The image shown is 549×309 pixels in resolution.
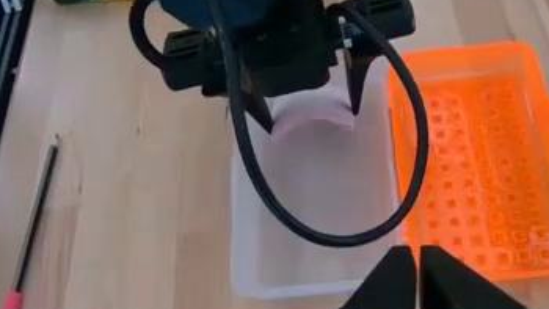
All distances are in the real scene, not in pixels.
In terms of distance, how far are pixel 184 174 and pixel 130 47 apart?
7.16 inches

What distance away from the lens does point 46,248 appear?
485 mm

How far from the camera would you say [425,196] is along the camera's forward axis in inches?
16.47

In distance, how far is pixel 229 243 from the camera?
17.45 inches

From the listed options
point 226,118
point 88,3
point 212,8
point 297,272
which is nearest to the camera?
point 212,8

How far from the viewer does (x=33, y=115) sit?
0.573 metres

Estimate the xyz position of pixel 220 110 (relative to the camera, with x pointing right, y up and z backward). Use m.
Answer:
(-0.050, 0.042, -0.519)

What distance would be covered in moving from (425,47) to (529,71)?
0.352 ft

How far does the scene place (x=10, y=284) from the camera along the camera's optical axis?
1.559 feet

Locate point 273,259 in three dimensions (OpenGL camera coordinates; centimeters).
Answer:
(0.1, -8.8, -42.5)

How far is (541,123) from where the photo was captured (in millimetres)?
412

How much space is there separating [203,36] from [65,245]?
23.4 centimetres

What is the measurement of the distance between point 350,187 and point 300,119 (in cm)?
7.3

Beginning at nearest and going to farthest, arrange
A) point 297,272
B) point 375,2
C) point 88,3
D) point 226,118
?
1. point 375,2
2. point 297,272
3. point 226,118
4. point 88,3

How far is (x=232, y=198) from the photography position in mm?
465

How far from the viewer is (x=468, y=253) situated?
1.263ft

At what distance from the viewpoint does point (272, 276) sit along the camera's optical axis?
417 mm

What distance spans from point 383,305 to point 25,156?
53.8cm

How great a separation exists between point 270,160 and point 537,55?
277 millimetres

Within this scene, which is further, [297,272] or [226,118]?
[226,118]

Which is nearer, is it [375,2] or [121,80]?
[375,2]

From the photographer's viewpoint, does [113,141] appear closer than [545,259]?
No

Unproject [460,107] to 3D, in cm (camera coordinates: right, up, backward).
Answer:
(17.2, 4.4, -45.4)
